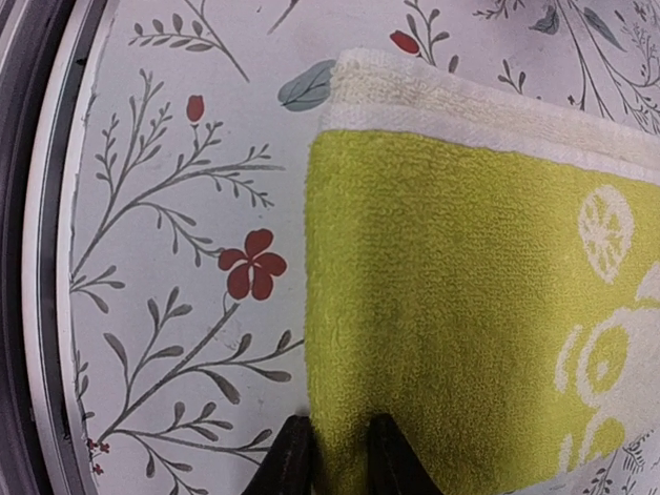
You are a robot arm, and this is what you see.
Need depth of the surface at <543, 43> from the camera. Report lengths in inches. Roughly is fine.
~4 in
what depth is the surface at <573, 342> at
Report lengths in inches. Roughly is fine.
~4 in
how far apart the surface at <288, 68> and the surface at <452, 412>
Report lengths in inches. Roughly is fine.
~4 in
